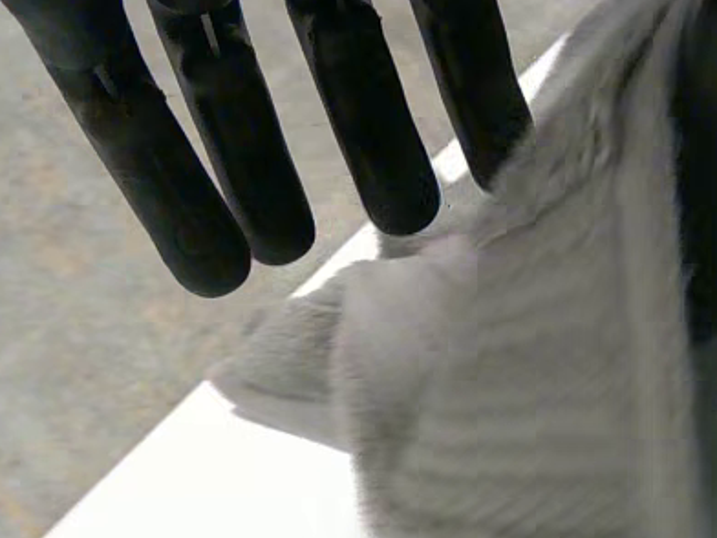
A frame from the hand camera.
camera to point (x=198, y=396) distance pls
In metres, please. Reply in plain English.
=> In camera coordinates, point (x=198, y=396) has a depth of 0.582 metres.
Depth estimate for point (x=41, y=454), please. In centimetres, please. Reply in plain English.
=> Along the camera's viewing axis, point (x=41, y=454) is 58.4 centimetres out.
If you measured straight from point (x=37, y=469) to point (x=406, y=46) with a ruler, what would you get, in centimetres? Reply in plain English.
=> The Euclidean distance from point (x=37, y=469) to point (x=406, y=46) measures 47.0 centimetres.
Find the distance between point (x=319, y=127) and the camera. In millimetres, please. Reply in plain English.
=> Point (x=319, y=127) appears at a camera distance of 629 millimetres.
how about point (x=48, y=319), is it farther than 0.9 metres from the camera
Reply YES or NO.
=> NO
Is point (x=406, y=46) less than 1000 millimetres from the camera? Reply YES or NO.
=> YES
